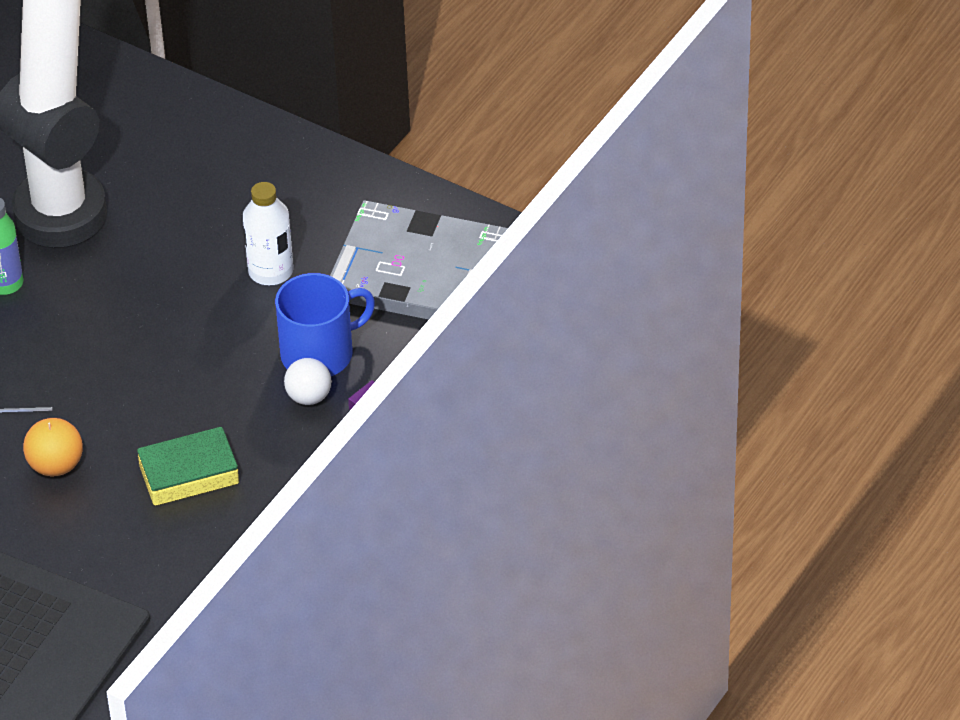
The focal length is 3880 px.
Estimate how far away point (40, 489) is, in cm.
461.6
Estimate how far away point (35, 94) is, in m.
4.74
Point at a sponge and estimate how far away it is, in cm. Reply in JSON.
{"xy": [188, 466], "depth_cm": 459.2}
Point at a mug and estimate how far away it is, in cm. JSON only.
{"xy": [318, 320], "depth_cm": 477.2}
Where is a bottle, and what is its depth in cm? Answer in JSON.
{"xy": [267, 236], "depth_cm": 477.0}
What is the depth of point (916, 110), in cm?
614.9
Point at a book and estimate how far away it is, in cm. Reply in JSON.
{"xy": [410, 257], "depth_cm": 483.0}
